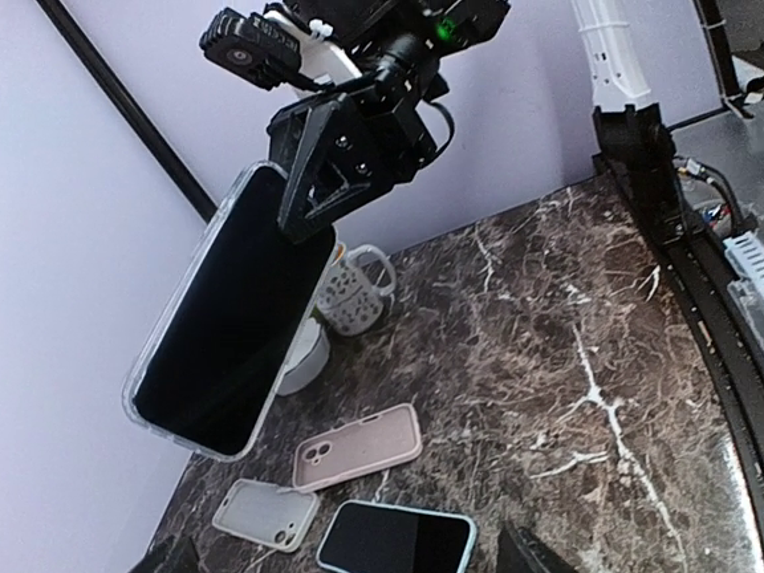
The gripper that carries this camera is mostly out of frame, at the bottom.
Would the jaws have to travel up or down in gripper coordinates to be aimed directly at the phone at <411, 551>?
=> Down.
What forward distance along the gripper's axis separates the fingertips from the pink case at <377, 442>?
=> Approximately 32.5 cm.
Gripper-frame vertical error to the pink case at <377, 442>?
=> Down: 23.5 cm.
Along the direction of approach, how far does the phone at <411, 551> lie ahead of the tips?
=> Approximately 17.9 cm.
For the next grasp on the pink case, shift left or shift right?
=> Right.
